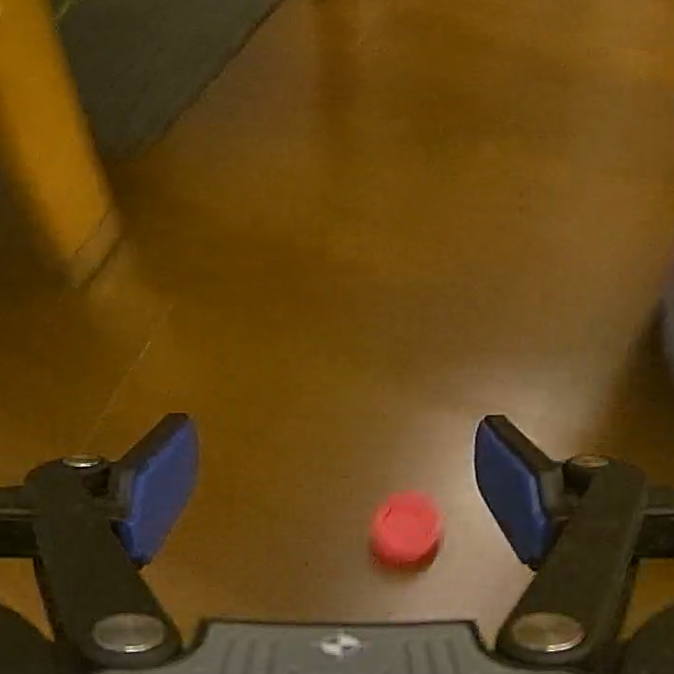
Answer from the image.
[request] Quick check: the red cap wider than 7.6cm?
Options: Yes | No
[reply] No
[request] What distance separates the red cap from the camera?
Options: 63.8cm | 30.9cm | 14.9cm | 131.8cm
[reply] 30.9cm
